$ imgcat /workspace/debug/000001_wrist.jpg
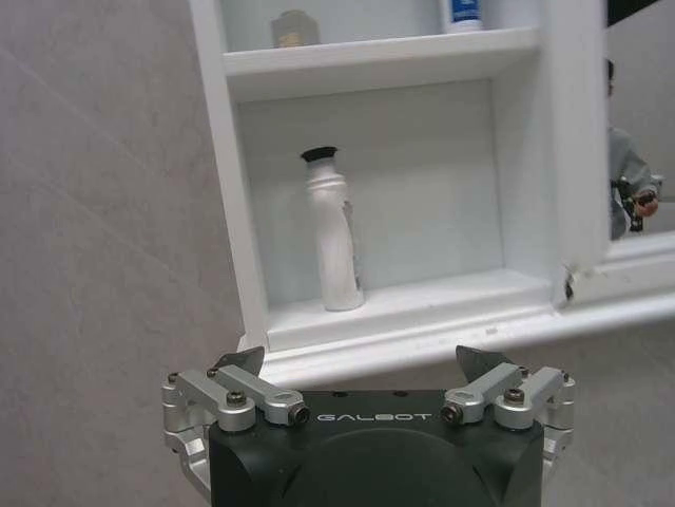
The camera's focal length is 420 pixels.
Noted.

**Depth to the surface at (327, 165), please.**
Depth: 15.2 inches.

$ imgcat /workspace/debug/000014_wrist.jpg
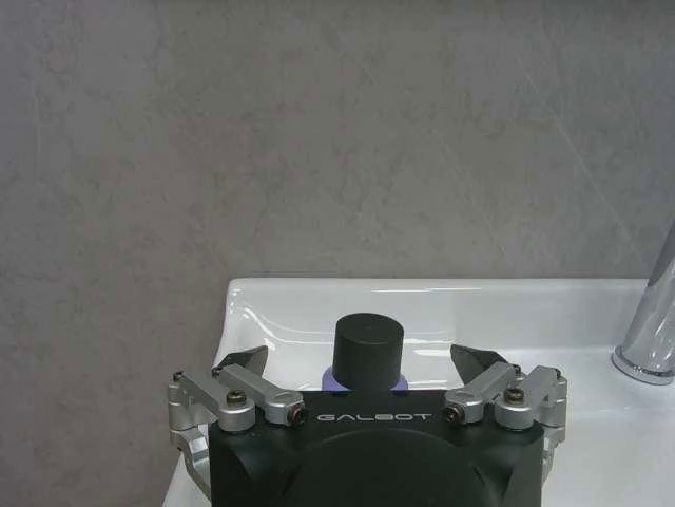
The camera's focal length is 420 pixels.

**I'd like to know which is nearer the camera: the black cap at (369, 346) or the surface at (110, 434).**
Closer: the black cap at (369, 346)

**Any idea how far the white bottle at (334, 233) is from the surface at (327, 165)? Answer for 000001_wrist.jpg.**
Approximately 2.5 inches.

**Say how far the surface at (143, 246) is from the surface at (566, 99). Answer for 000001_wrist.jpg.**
The distance is about 17.2 inches.

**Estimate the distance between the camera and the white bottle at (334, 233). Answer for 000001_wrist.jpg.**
About 15.4 inches.

